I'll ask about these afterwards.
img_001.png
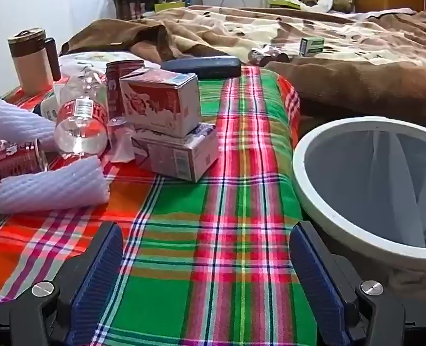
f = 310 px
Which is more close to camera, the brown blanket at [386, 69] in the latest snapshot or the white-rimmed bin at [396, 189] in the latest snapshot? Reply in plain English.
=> The brown blanket at [386, 69] in the latest snapshot and the white-rimmed bin at [396, 189] in the latest snapshot differ in depth, and the closer of them is the white-rimmed bin.
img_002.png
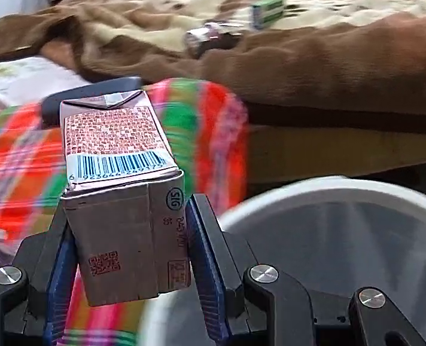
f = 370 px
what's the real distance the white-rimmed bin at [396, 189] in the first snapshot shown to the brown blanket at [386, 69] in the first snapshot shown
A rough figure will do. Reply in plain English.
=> The brown blanket at [386, 69] in the first snapshot shown lies at a distance from the white-rimmed bin at [396, 189] in the first snapshot shown of about 47cm.
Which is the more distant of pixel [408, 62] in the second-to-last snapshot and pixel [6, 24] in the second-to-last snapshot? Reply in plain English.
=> Between pixel [408, 62] in the second-to-last snapshot and pixel [6, 24] in the second-to-last snapshot, the object deeper in the scene is pixel [6, 24] in the second-to-last snapshot.
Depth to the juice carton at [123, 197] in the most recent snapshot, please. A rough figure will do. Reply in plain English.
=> Looking through the camera, the juice carton at [123, 197] in the most recent snapshot is about 10cm away.
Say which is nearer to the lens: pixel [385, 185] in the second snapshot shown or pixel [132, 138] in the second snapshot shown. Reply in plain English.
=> Of pixel [385, 185] in the second snapshot shown and pixel [132, 138] in the second snapshot shown, the camera is closer to pixel [132, 138] in the second snapshot shown.
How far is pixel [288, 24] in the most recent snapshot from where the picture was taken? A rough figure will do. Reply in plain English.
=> The camera's distance to pixel [288, 24] in the most recent snapshot comes out to 79cm.
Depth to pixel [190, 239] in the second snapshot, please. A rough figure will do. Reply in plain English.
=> The range from the camera to pixel [190, 239] in the second snapshot is 11cm.
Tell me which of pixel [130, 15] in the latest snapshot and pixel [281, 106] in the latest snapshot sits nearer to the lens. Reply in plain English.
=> The nearer to the camera, of pixel [130, 15] in the latest snapshot and pixel [281, 106] in the latest snapshot, is pixel [281, 106] in the latest snapshot.
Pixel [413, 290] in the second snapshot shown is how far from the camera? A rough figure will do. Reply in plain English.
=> Along the camera's viewing axis, pixel [413, 290] in the second snapshot shown is 28cm out.
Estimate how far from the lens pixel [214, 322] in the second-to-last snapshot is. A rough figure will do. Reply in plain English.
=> From the lens, pixel [214, 322] in the second-to-last snapshot is about 17cm away.
